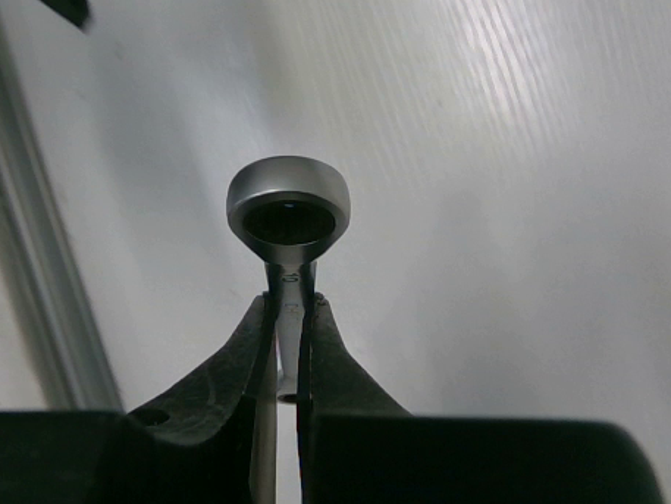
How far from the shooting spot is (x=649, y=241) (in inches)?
10.56

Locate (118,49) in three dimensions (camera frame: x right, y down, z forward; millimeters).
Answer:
(-133, -124, 344)

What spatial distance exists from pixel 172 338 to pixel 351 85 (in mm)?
193

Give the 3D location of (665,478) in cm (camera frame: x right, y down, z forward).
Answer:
(15.9, 10.9, 28.3)

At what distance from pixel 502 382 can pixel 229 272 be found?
165mm

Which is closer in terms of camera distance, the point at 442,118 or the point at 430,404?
the point at 442,118

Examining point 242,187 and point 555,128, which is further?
point 555,128

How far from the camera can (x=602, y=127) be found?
26.7cm

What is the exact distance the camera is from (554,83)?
0.270 m

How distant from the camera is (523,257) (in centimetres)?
28.8

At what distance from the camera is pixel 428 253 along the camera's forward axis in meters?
0.303

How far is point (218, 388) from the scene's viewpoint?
0.282 feet

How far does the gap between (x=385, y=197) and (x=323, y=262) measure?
51 millimetres

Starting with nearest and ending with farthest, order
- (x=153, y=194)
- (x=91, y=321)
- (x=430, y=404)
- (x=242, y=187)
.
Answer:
(x=242, y=187) → (x=430, y=404) → (x=153, y=194) → (x=91, y=321)

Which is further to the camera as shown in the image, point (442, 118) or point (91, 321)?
point (91, 321)

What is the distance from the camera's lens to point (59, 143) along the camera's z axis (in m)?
0.371

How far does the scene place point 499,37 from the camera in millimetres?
274

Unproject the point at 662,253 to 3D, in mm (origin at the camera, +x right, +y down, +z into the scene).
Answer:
(150, 1, 267)

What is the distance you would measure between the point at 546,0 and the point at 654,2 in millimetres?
44

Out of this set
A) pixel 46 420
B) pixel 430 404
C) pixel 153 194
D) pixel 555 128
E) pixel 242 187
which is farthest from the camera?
pixel 153 194

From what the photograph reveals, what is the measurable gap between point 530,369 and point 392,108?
0.493 feet

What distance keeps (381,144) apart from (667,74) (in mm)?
133

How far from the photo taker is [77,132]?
14.37 inches
